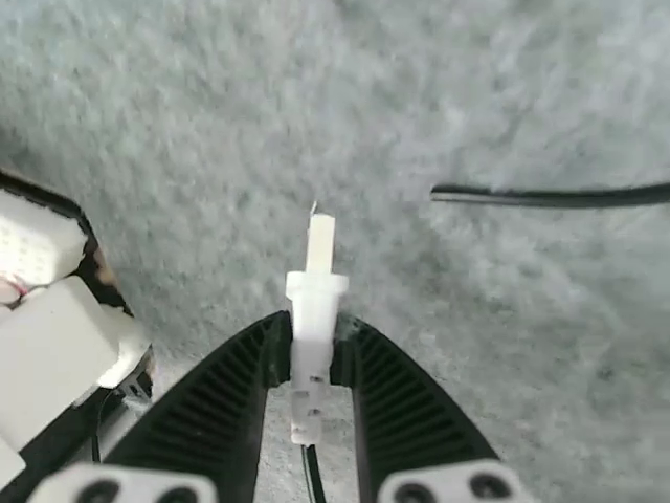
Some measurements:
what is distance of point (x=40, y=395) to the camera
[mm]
Looks like 191 millimeters.

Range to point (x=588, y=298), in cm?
Point (x=588, y=298) sits about 11.9 centimeters away.

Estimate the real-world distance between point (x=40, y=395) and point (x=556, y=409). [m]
They're about 0.193 meters apart.

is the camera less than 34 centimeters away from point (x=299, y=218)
yes

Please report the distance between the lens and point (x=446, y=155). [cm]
Roughly 11.6 centimeters from the viewpoint.

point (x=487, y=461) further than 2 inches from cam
yes

